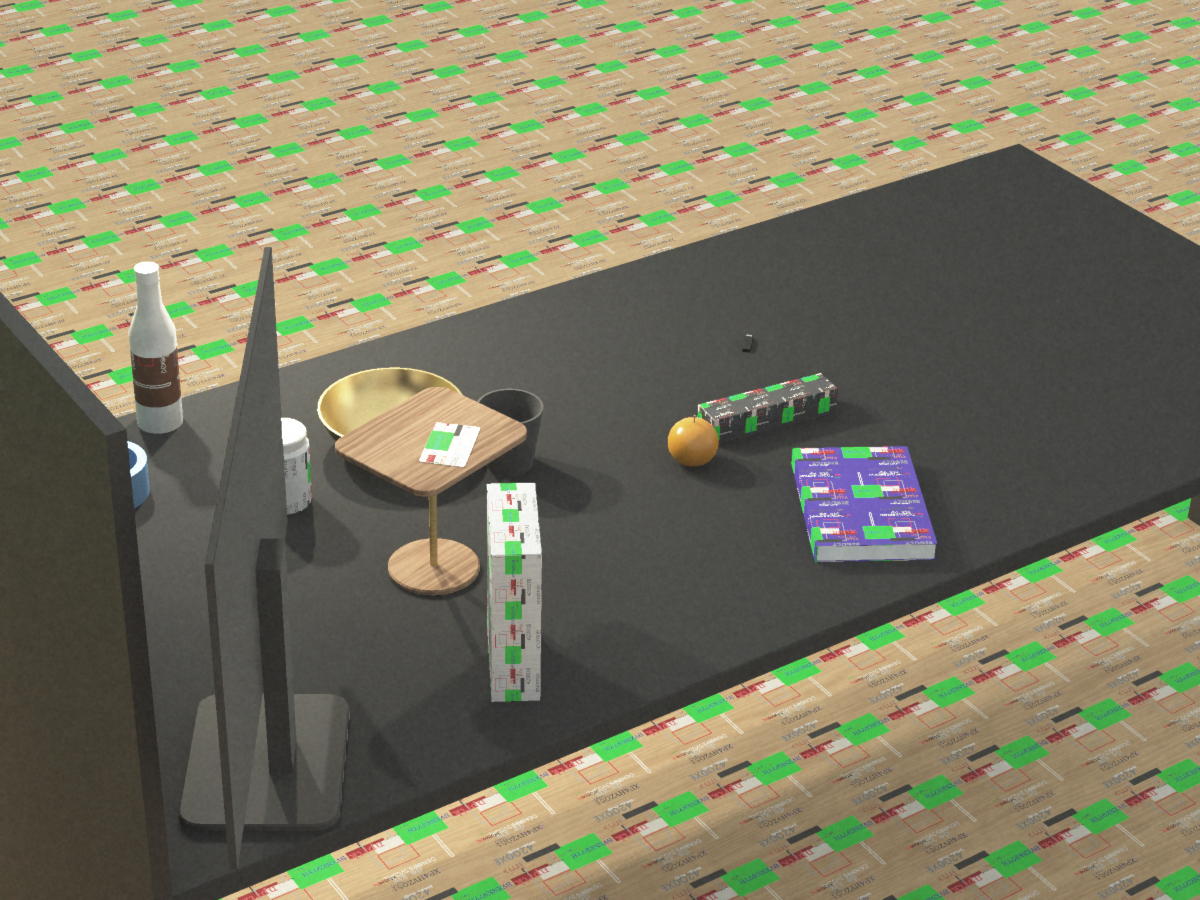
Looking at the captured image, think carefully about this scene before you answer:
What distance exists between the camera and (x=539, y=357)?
340.0cm

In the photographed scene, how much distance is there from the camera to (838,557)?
300.8cm

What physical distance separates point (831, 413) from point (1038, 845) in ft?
2.96

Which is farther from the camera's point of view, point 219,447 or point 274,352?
point 219,447

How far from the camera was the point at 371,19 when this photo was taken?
6384 millimetres

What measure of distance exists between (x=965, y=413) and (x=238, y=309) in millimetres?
2210

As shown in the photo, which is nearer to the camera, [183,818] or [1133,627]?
[183,818]

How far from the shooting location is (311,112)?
19.392 ft

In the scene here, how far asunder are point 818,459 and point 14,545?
1090 mm

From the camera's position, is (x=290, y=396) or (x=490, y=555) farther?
(x=290, y=396)

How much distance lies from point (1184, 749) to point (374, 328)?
1.92 meters

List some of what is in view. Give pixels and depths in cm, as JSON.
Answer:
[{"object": "bottle", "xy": [154, 357], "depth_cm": 315.3}, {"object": "box", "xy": [514, 592], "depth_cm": 268.5}]

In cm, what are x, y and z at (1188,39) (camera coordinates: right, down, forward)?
(153.2, -106.8, 639.4)

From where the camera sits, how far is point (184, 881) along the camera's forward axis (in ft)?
8.25

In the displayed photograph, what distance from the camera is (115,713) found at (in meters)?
2.39

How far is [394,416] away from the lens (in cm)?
290.9

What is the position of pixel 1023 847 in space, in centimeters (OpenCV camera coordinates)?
(65.2, 61.2, 378.5)

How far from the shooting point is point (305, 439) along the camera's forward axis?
3031 mm
